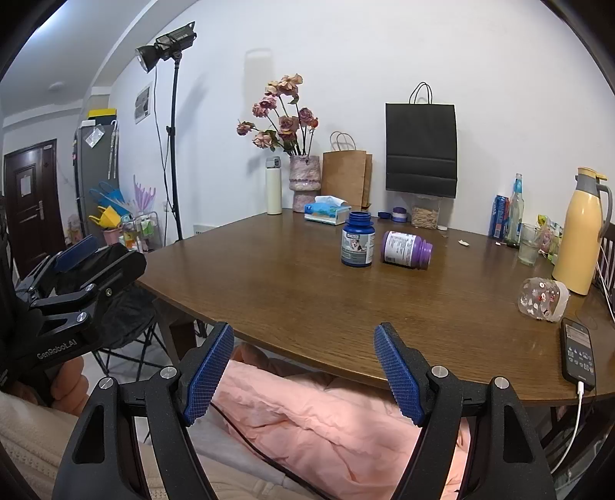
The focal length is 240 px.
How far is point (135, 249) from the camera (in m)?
1.628
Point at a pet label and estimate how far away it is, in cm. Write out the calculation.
Pixel: (358, 239)
Edge pixels: (341, 246), (373, 248)
Span in the image = √((373 - 341)² + (248 - 246)²) = 32 px
Real span ≈ 6.2 cm
Depth = focal length × real span / span in the image = 240 × 6.2 / 32 = 46.5 cm
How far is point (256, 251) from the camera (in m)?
0.541
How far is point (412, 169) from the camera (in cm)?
69.2
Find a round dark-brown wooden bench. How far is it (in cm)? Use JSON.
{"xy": [308, 296], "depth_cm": 35.2}
